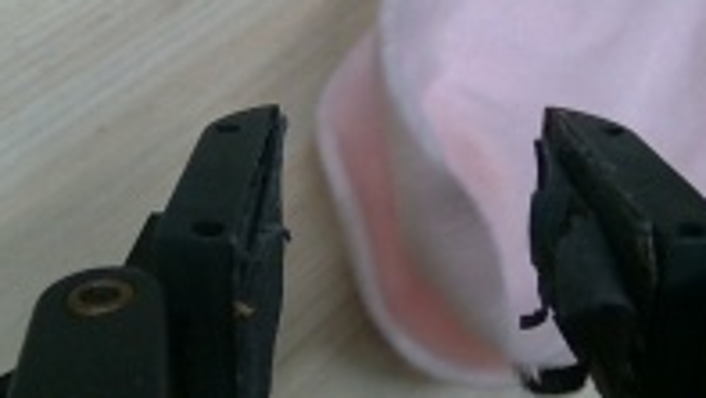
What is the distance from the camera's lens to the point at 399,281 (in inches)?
5.81

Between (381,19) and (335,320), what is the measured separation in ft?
0.192

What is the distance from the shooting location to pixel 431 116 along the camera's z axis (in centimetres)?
14.3

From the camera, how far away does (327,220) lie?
152 millimetres

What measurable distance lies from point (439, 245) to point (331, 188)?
0.031 m

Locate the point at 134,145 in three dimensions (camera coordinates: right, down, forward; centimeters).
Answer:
(-4.1, -1.0, 14.5)

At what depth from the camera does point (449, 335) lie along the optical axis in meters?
0.147

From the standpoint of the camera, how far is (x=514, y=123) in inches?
6.16

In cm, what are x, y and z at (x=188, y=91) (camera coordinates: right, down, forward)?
(-3.2, -2.1, 15.0)

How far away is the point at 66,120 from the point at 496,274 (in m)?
0.082

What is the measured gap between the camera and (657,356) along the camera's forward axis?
77mm

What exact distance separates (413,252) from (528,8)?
0.063 metres

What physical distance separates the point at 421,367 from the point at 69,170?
2.89 inches

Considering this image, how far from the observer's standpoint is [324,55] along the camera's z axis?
16.0cm

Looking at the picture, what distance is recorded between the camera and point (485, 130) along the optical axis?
15.1 cm

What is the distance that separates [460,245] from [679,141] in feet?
0.232

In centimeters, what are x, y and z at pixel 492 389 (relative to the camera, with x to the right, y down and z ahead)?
(2.7, 3.6, 15.2)

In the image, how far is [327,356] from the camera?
0.146 m
